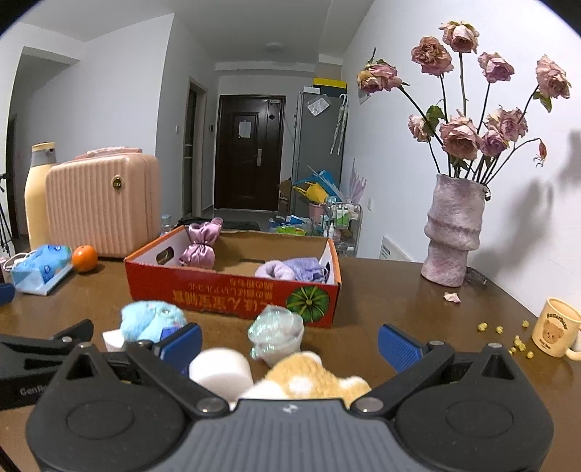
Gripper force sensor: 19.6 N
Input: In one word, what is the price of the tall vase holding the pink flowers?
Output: Unknown
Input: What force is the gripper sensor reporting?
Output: The gripper force sensor reports 19.6 N.
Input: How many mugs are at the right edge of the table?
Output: There is one mug.
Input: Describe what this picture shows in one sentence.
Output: A robot gripper is over a dark brown table holding a red-sided open box, a pink case, a vase of faded pink flowers, a mug and various small items, in a white-walled room with a dark door.
Input: Please compare the spot at pixel (x=87, y=95) and the spot at pixel (x=82, y=237) and say which is nearer to the camera.
Output: the spot at pixel (x=82, y=237)
Input: Is the spot at pixel (x=151, y=269) in front of the purple satin pouch @ (x=200, y=244), as seen from the camera? Yes or no?
Output: yes
